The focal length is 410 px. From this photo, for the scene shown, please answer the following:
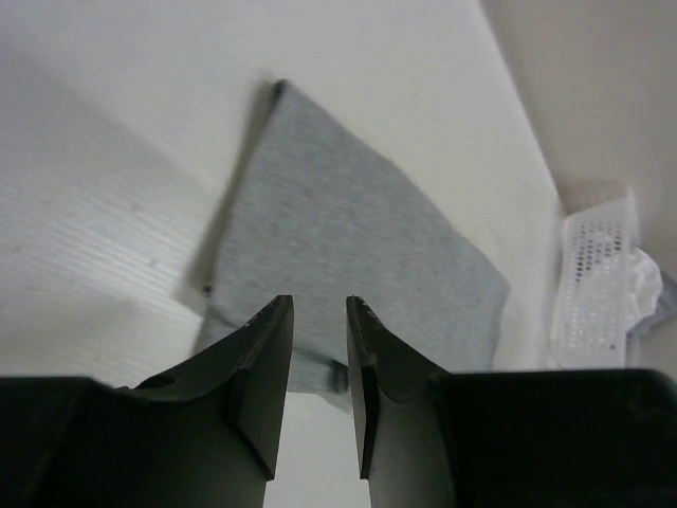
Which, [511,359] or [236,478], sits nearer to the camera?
[236,478]

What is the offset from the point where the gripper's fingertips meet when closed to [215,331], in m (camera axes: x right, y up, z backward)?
(-0.054, -0.020, -0.062)

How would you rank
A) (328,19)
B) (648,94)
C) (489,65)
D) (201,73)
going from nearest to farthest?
(201,73)
(328,19)
(489,65)
(648,94)

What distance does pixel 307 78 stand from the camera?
0.265 meters

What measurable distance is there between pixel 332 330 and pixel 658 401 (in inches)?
9.58

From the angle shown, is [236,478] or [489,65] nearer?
[236,478]

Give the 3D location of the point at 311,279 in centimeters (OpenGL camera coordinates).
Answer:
(-1.2, -1.3, -26.4)

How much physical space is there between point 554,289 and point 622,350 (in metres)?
0.139

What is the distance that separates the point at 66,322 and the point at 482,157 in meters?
0.449

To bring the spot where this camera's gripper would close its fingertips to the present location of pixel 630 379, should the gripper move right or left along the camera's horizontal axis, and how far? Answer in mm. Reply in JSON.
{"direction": "right", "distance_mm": 29}

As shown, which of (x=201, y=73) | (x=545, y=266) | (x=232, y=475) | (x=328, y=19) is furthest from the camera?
(x=545, y=266)

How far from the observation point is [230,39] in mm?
221

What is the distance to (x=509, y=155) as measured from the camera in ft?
1.791

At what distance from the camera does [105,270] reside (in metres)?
0.173

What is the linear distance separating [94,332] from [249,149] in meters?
0.121

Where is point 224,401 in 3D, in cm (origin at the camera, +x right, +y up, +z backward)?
(-1.6, -2.2, -6.3)

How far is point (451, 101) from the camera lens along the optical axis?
420mm

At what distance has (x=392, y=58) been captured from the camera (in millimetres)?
340

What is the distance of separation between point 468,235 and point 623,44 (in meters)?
0.323

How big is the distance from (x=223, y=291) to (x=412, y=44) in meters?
0.285

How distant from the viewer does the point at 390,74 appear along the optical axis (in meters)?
0.337

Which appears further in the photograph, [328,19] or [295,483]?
[328,19]

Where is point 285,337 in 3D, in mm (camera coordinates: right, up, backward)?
(-15, -25, -133)

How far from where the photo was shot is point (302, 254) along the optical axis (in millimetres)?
259

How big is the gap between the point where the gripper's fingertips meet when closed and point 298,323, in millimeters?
108

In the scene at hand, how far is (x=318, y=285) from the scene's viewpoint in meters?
0.269

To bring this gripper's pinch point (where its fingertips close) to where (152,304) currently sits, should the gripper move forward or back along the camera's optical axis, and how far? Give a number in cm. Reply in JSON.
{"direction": "forward", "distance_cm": 3.8}
